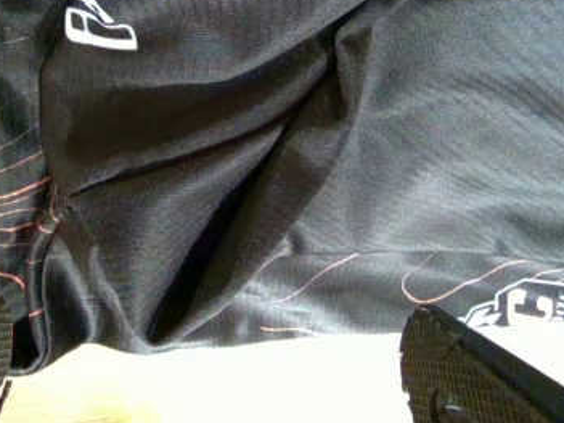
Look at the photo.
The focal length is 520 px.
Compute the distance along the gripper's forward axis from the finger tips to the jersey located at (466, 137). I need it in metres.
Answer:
0.038 metres
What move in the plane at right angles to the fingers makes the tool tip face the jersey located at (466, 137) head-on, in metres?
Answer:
0.060 metres to the right, then 0.019 metres up
